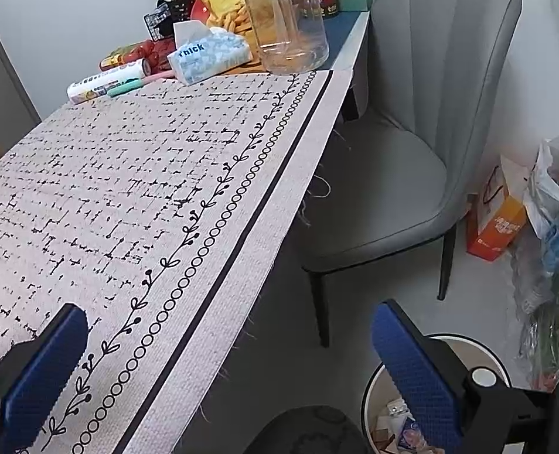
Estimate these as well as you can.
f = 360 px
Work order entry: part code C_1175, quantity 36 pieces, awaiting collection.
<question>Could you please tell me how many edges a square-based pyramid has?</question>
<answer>Eight edges</answer>
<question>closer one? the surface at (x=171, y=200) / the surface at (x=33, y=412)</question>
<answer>The surface at (x=33, y=412)</answer>
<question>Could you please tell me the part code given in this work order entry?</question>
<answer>C_1175</answer>
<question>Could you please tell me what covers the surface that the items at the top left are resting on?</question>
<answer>A pale tablecloth with black patterns</answer>
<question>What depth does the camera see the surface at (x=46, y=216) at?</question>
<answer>Approx. 406 mm</answer>
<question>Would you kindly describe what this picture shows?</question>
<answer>A table with a patterned cloth and assorted items at its far end stands beside a grey chair, with a bin on the floor and blue gripper fingers in the foreground.</answer>
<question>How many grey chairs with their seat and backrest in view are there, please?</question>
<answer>One</answer>
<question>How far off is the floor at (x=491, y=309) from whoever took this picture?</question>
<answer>Approx. 955 mm</answer>
